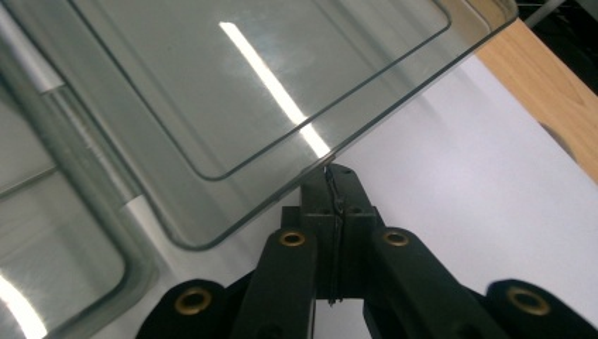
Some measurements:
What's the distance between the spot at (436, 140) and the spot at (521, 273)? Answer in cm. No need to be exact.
6 centimeters
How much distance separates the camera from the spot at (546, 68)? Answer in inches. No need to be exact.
8 inches
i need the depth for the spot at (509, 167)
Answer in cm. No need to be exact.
14 centimeters
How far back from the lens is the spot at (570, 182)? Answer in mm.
150 millimeters
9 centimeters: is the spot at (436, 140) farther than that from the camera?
yes
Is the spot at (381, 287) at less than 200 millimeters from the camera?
yes
